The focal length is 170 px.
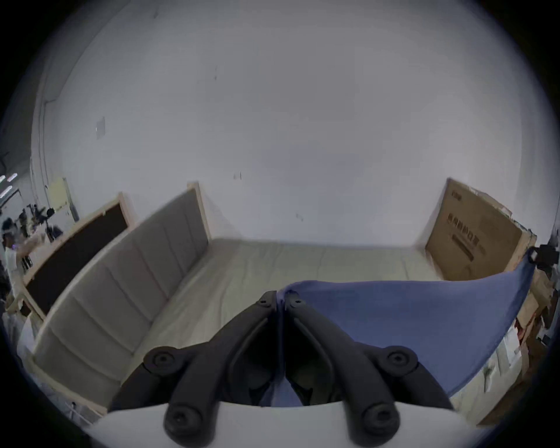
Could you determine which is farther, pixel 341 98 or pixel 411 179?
pixel 411 179

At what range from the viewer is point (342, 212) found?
0.85m

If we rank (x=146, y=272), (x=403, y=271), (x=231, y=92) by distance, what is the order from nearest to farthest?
(x=146, y=272)
(x=231, y=92)
(x=403, y=271)

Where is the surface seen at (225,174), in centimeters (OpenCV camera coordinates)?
(-29.3, -26.8, 82.9)

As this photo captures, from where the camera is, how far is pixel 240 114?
666 mm

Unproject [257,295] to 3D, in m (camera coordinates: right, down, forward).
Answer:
(-0.101, 0.308, 0.681)

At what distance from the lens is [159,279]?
582 mm

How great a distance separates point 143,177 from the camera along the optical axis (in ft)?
2.89

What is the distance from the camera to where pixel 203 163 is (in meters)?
0.81

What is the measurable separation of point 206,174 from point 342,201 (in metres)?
0.75

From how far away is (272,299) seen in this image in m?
0.10

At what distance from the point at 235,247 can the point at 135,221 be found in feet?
3.36

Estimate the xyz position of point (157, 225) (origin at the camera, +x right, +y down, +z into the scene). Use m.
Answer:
(-0.533, 0.004, 0.596)

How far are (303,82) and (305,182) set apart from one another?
0.49 metres

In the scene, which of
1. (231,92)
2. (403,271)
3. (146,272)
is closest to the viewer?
(146,272)

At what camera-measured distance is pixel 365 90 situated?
52.5 centimetres

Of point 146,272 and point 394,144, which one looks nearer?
point 146,272

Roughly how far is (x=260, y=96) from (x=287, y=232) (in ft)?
2.42

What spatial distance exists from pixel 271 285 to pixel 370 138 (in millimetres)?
833

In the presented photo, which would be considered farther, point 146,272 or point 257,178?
point 257,178

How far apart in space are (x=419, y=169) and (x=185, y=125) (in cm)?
128.7

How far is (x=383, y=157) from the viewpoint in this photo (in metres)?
0.67

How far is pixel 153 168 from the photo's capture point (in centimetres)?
84.6
